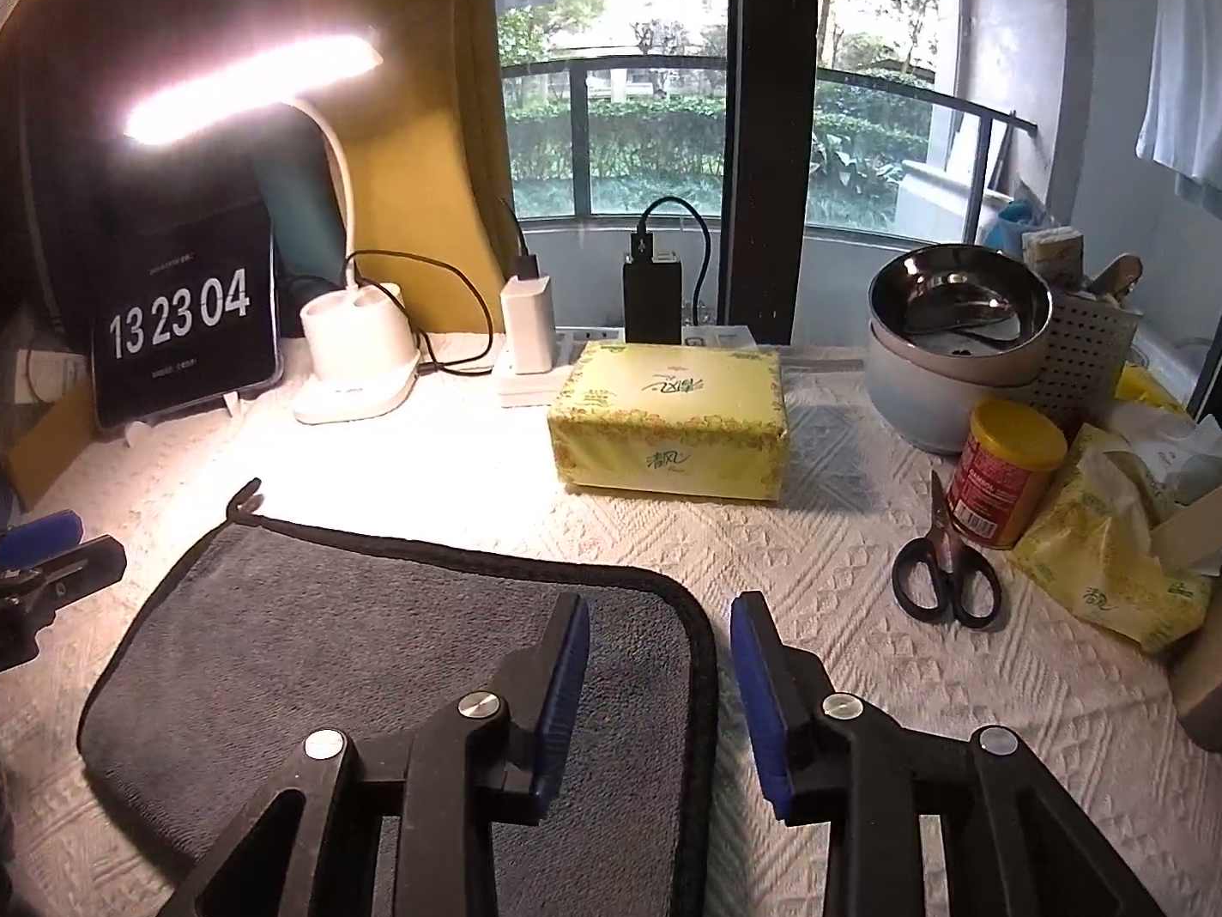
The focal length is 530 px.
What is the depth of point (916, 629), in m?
0.211
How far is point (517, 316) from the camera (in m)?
0.322
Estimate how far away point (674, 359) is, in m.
0.301
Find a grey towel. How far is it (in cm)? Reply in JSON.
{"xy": [272, 635], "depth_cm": 19.1}
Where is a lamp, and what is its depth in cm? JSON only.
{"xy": [358, 337], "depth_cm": 35.5}
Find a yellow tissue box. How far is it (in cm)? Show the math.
Location: (668, 419)
Edge pixels: (548, 414), (786, 426)
Apparent size = √((786 - 548)² + (426 - 414)²) = 238 px
Real size ≈ 11.8 cm
Depth = focal length · real size / apparent size = 530 · 11.8 / 238 = 26.3 cm
